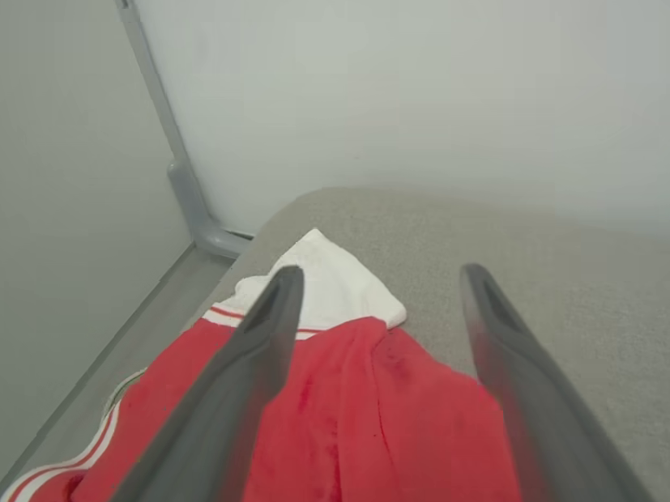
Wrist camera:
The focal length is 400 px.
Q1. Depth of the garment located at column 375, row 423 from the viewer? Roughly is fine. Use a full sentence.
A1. From where the picture was taken, the garment located at column 375, row 423 is about 0.18 m away.

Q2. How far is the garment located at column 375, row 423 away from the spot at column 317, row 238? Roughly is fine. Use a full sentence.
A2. The real-world distance between the garment located at column 375, row 423 and the spot at column 317, row 238 is approximately 0.24 m.

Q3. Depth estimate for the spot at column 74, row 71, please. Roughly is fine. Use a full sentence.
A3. The spot at column 74, row 71 has a depth from the camera of 0.54 m.

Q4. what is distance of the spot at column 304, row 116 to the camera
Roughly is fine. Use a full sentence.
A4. Judging by eye, the spot at column 304, row 116 is 0.62 m from the camera.

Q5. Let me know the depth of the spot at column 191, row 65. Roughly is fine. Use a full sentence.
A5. The camera's distance to the spot at column 191, row 65 comes out to 0.64 m.

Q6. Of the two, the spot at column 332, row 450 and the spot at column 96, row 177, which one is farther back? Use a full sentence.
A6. Checking the spot at column 332, row 450 against the spot at column 96, row 177, the farther from the camera turns out to be the spot at column 96, row 177.

